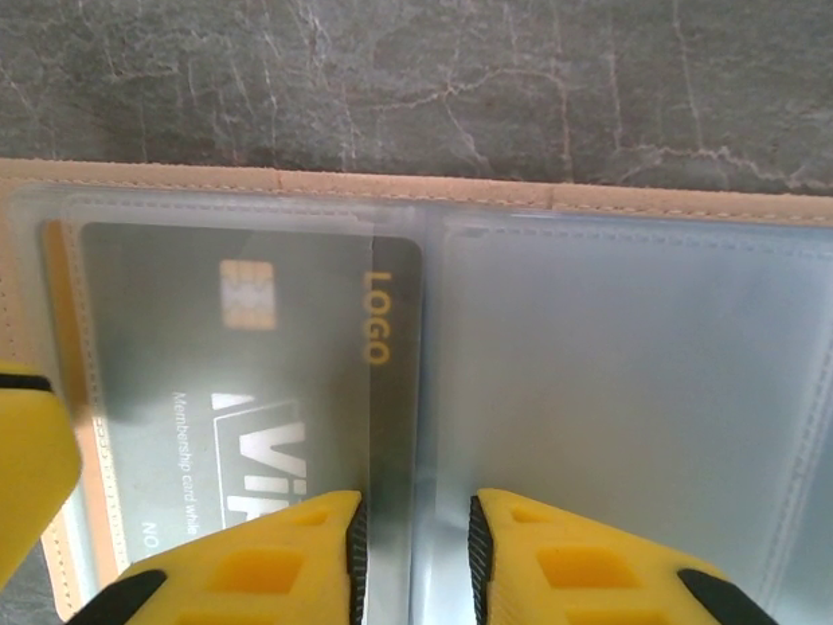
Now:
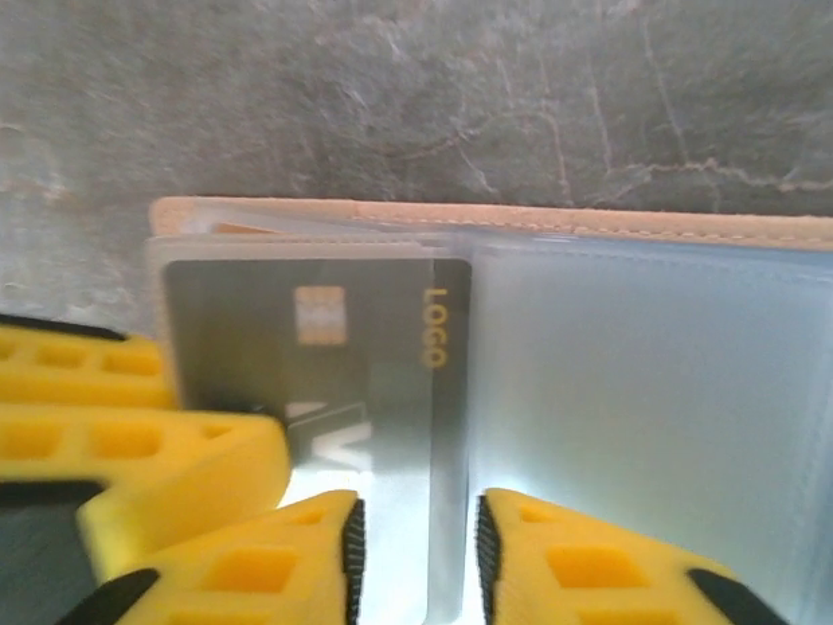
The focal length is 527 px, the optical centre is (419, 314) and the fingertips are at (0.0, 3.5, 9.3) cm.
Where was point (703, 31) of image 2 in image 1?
[735, 8]
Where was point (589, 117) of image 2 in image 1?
[602, 86]
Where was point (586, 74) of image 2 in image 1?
[605, 37]
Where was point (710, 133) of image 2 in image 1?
[727, 119]
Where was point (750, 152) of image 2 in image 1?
[764, 144]
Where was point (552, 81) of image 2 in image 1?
[566, 39]
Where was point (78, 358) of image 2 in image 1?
out of view
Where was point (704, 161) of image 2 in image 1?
[718, 149]
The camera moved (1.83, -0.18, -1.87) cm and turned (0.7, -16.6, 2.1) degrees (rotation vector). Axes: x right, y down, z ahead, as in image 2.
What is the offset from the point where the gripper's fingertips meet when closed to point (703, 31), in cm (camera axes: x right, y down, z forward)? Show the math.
In image 1: (735, 8)
Lens distortion: small
Corrected for the turn = (735, 8) rotated by (-0.7, 16.6, -2.1) degrees = (974, -80)
Shift in x = 974 − 703 = 271 px
Pixels from centre = 974 − 419 = 555 px
Depth = (focal length × move right − pixels from centre × move ahead) / shift = (527 × 1.83 − 555 × (-1.87)) / 271 = (964.41 − (-1037.85)) / 271 = 2002.26 / 271 = 7.4 cm
Right of the camera = (x − centre x) × depth / focal length = (703 − 419) × 7.4 / 527 = 4.0 cm
Down from the camera = (y − centre y) × depth / focal length = (31 − 314) × 7.4 / 527 = -4.0 cm
Offset = (right, down, depth) − fingertips = (4.0, -4.0, 7.4) − (0.0, 3.5, 9.3) = (4.0, -7.5, -1.9) cm
Would closing now pinch that exact spot? no
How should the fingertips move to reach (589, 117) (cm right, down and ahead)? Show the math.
In image 1: (602, 86)
Lens distortion: small
Corrected for the turn = (602, 86) rotated by (-0.7, 16.6, -2.1) degrees = (786, 47)
Shift in x = 786 − 589 = 197 px
Pixels from centre = 786 − 419 = 367 px
Depth = (focal length × move right − pixels from centre × move ahead) / shift = (527 × 1.83 − 367 × (-1.87)) / 197 = (964.41 − (-686.29)) / 197 = 1650.7 / 197 = 8.4 cm
Right of the camera = (x − centre x) × depth / focal length = (589 − 419) × 8.4 / 527 = 2.7 cm
Down from the camera = (y − centre y) × depth / focal length = (117 − 314) × 8.4 / 527 = -3.1 cm
Offset = (right, down, depth) − fingertips = (2.7, -3.1, 8.4) − (0.0, 3.5, 9.3) = (2.7, -6.6, -0.9) cm
Would closing now pinch that exact spot? no
